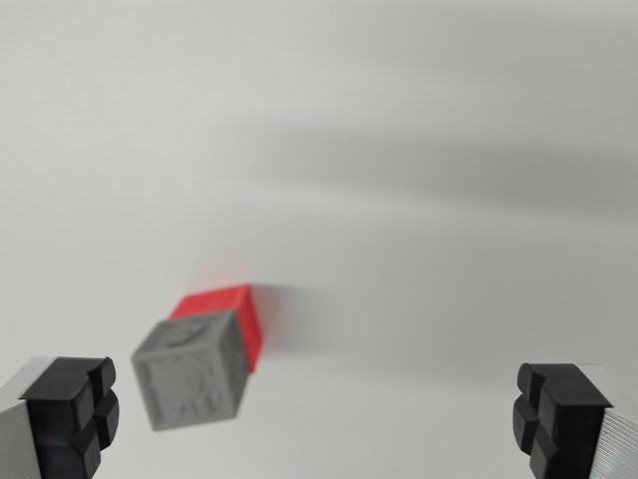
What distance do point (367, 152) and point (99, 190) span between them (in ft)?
0.671

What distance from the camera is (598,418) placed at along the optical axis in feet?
0.295

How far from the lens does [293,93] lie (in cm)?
36.6

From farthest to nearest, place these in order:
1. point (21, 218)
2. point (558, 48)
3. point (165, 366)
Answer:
1. point (21, 218)
2. point (558, 48)
3. point (165, 366)

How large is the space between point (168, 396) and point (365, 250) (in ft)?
0.577

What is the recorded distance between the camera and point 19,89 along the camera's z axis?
366 mm

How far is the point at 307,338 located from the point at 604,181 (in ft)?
0.850

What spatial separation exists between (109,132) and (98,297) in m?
0.132

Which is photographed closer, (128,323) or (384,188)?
(384,188)

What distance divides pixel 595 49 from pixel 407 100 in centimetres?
13.5

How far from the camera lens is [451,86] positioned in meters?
0.364

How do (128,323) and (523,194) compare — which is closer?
(523,194)

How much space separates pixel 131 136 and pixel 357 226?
0.181m

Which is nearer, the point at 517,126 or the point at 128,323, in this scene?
the point at 517,126

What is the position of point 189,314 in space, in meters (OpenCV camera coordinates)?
(-0.098, 0.053, 0.363)

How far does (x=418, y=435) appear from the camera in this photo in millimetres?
439

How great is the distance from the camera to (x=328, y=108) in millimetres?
369

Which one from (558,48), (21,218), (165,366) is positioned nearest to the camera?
(165,366)

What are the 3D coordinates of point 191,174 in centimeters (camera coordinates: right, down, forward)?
(-10.2, -5.0, 38.1)

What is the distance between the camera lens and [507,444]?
0.441 metres

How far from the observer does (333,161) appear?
0.378 meters

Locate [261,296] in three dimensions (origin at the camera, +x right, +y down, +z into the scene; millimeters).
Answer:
(-53, 45, 406)

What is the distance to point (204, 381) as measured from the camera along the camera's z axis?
30.9cm
